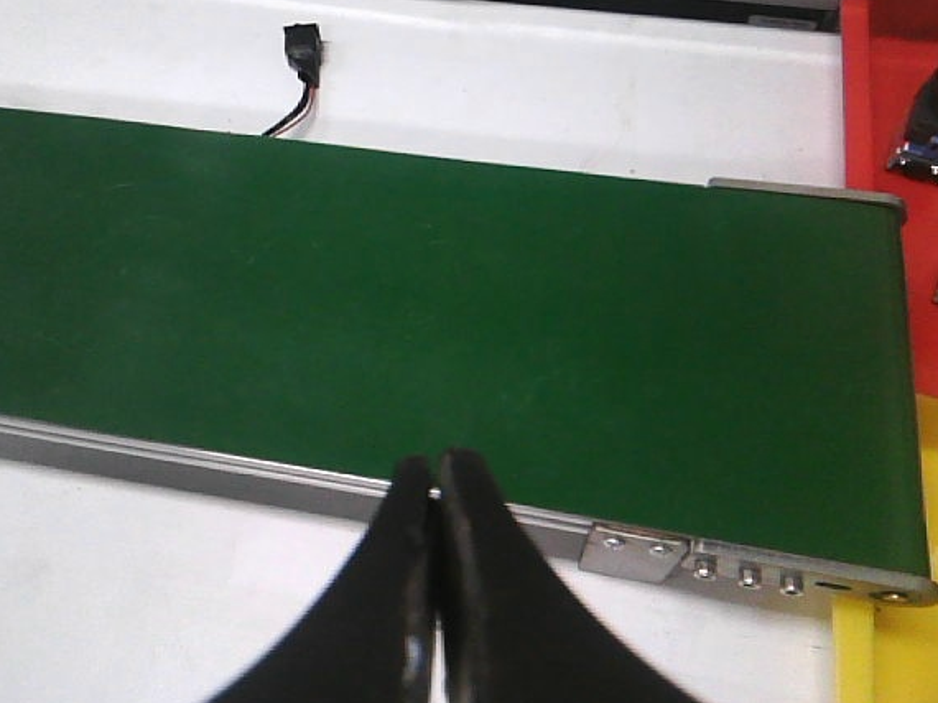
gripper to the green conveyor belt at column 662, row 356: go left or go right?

right

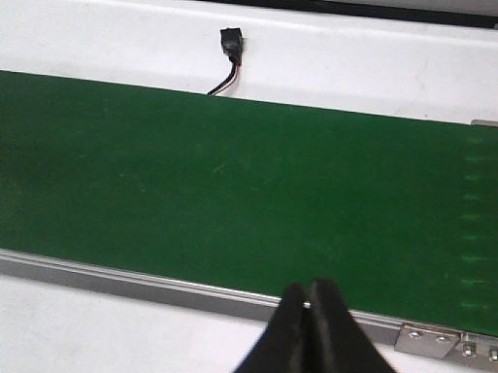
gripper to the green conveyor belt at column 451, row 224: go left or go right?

right

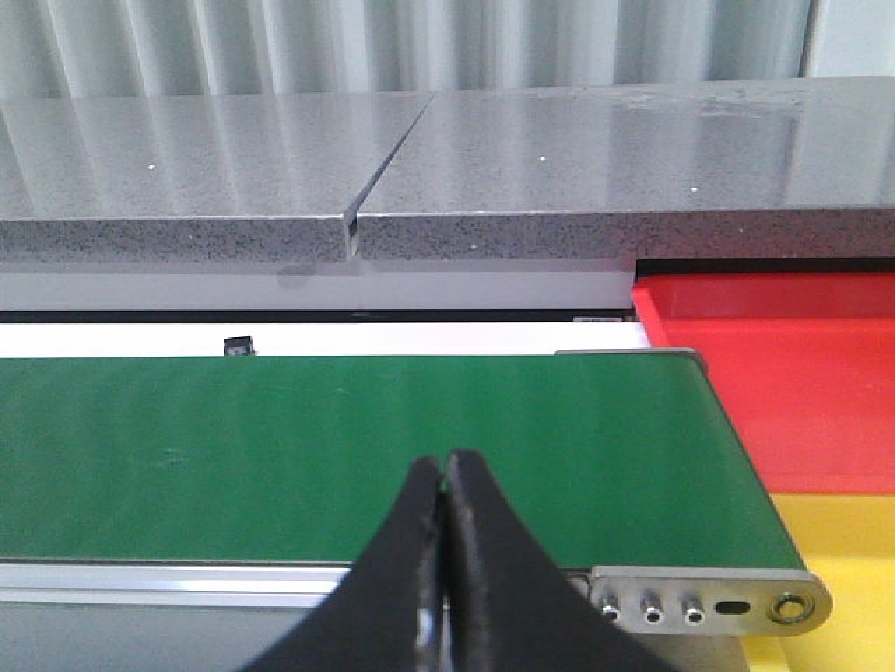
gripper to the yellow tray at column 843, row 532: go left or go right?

right

